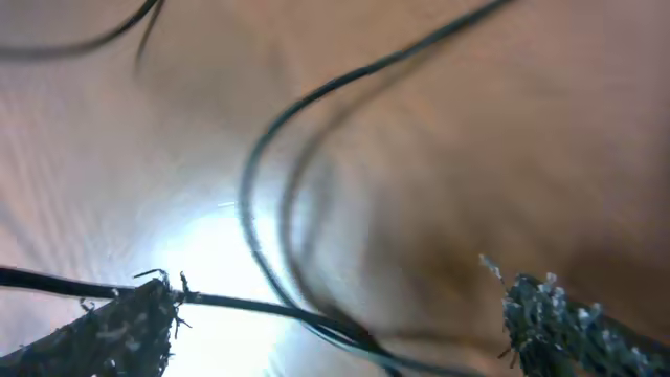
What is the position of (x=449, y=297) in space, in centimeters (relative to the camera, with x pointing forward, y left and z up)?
(15.6, -5.4, -5.1)

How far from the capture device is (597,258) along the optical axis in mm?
145

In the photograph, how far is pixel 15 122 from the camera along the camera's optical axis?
0.774 feet

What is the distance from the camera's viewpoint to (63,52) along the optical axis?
23.2cm

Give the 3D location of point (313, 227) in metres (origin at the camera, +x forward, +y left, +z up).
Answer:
(0.176, 0.009, -0.021)

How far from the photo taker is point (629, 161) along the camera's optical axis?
5.75 inches

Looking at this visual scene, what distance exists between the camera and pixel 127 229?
20.3 centimetres

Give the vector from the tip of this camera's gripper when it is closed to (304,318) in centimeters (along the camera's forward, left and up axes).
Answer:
(7.6, 1.4, -3.2)

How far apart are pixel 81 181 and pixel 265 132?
0.425ft

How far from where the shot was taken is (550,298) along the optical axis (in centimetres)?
7.6

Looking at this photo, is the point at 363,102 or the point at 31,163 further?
the point at 31,163

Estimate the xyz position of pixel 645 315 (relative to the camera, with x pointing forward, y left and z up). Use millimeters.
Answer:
(138, -129, -53)

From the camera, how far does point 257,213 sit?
0.603 feet

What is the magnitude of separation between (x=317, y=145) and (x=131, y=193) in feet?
0.39

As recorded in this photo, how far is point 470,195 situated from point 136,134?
0.643 ft

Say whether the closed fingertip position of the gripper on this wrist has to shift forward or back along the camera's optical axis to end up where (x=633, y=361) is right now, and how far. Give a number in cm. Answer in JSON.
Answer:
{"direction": "back", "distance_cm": 3.9}

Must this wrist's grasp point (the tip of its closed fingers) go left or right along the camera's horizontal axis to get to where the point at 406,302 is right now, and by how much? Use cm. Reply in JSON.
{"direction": "right", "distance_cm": 3.6}

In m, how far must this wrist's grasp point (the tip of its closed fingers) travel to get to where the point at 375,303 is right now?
0.07

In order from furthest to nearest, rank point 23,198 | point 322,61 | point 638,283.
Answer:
point 23,198, point 322,61, point 638,283

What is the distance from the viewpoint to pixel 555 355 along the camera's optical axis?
81 mm

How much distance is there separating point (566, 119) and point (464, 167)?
50 millimetres

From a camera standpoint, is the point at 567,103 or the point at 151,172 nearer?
the point at 567,103

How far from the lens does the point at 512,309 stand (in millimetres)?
93

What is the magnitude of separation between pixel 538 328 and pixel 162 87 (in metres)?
0.22

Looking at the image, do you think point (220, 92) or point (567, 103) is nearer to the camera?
point (567, 103)

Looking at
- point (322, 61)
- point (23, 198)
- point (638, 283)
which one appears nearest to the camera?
point (638, 283)

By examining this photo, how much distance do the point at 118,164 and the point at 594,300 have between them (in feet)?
0.85
